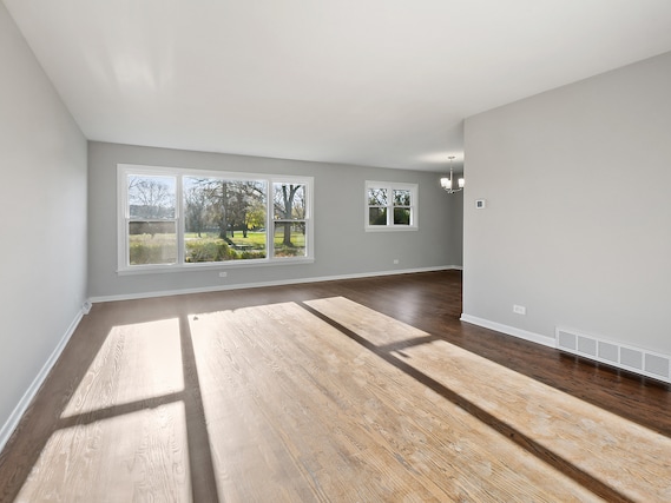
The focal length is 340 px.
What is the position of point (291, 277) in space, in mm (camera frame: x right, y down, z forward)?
(-940, 548, 7215)

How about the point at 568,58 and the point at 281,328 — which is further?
the point at 281,328

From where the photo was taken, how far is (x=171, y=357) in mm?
3234

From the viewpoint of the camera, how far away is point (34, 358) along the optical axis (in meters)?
2.55

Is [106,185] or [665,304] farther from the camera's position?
[106,185]

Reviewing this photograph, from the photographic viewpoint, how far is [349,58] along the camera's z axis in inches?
111

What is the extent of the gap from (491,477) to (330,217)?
245 inches

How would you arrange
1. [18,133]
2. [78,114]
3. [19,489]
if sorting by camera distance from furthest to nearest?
[78,114] → [18,133] → [19,489]

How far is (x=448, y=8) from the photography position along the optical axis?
2.23 m

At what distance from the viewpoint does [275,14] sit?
2.22 metres

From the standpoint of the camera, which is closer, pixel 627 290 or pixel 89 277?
pixel 627 290

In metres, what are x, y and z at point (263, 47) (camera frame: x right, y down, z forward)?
(-0.56, -1.57, 2.61)

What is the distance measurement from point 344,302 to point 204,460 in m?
3.91

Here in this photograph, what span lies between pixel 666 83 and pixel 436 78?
1.77m

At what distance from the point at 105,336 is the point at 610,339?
5.19 m

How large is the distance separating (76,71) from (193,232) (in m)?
3.55

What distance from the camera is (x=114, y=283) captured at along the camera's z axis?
5.53 metres

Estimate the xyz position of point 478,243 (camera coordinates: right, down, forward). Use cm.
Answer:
(179, -10, 444)

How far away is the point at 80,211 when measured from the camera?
15.0 ft

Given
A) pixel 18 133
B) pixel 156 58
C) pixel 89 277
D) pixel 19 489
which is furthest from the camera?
pixel 89 277

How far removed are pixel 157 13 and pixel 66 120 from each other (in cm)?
248

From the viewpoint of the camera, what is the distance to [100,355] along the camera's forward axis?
3264 mm

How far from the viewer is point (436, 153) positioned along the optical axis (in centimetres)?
670
